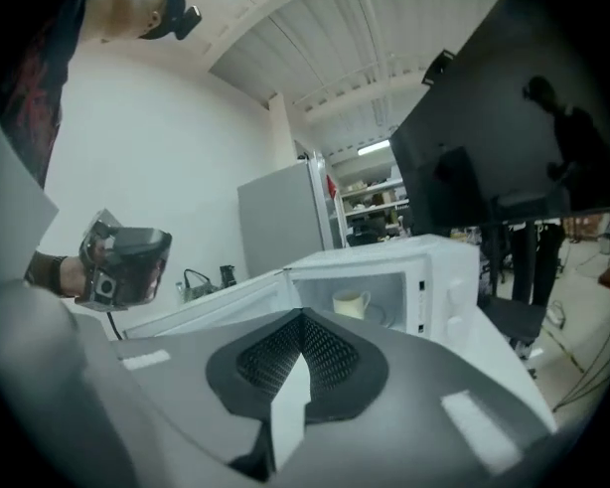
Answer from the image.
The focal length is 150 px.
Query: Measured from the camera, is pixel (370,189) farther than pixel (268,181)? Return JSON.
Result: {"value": true}
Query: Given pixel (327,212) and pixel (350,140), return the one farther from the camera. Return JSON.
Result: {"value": "pixel (350,140)"}
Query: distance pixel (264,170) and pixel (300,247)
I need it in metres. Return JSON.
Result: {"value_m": 0.99}
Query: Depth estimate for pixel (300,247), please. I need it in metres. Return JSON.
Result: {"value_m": 0.80}
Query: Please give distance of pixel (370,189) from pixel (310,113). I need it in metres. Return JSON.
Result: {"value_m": 1.91}
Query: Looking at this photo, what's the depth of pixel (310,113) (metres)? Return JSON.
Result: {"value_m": 1.78}
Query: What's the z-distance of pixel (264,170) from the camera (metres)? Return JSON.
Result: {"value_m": 1.34}
